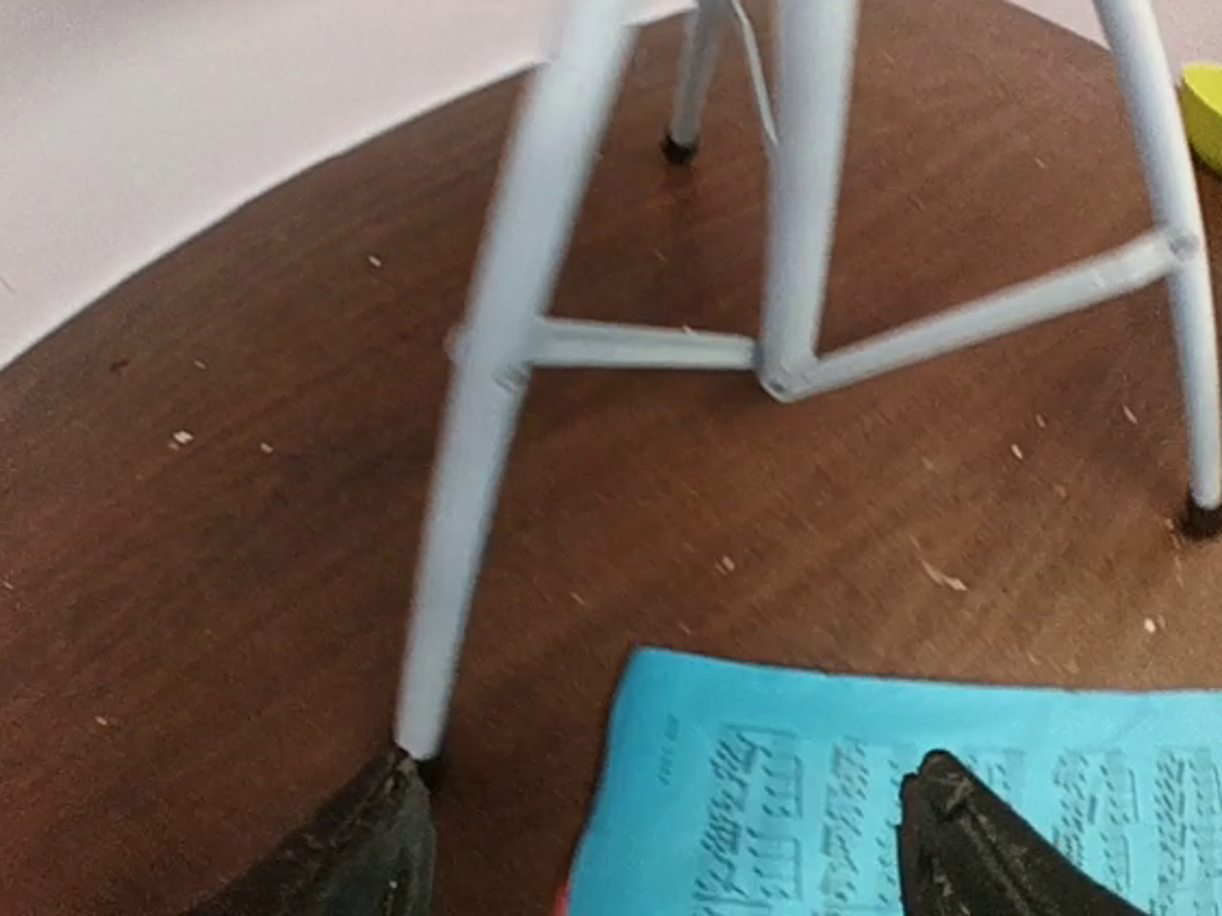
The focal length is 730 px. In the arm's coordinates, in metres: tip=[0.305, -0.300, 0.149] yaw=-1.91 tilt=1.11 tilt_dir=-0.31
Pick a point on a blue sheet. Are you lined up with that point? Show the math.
Blue sheet: at (747, 802)
Going straight down, the gripper lands at: (686, 862)
Error right in the image ≈ 0.019 m
Error up in the image ≈ 0.019 m
Image right, in the arm's axes = (cos(yaw), sin(yaw)) = (cos(-1.91), sin(-1.91)) = (-0.333, -0.943)
Image up, in the arm's axes = (-sin(yaw), cos(yaw)) = (0.943, -0.333)
Move = error right · image right + error up · image up = 0.019 · (-0.333, -0.943) + 0.019 · (0.943, -0.333) = (0.012, -0.024) m
Target = tip + move = (0.305, -0.300) + (0.012, -0.024) = (0.317, -0.324) m
Length of the move = √(0.012² + (-0.024)²) = 0.027 m
Lined up (within 0.02 m)? 0.027 ≥ 0.02, so no
